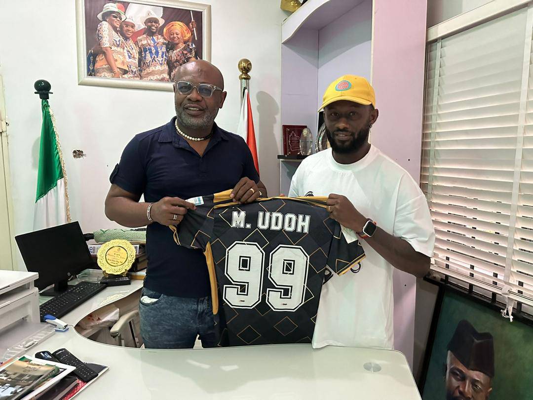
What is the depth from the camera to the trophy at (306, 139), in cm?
282.8
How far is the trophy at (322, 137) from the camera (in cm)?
242.6
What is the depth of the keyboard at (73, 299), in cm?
190.4
